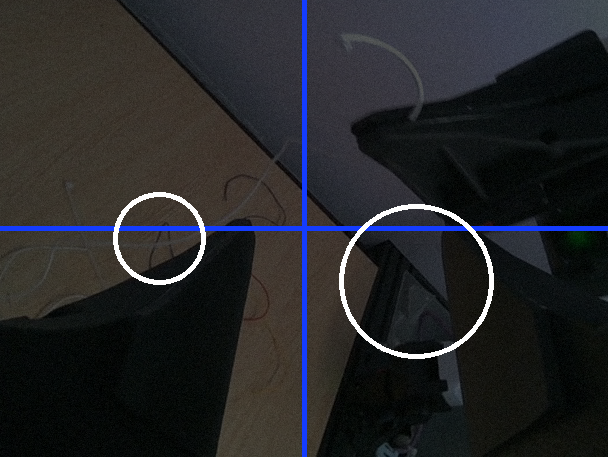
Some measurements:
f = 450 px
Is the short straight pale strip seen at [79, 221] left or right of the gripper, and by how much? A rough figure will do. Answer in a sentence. I'd say 28 cm to the left.
